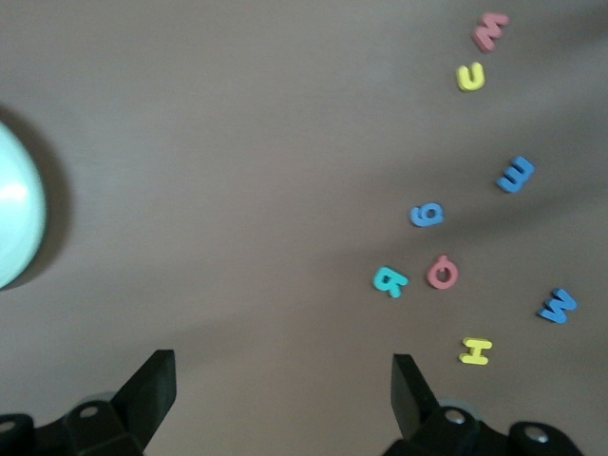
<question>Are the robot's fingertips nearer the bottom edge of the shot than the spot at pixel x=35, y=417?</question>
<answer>no</answer>
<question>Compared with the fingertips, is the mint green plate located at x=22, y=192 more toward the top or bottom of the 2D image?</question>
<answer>top</answer>
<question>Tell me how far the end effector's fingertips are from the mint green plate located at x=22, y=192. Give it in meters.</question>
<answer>0.345</answer>
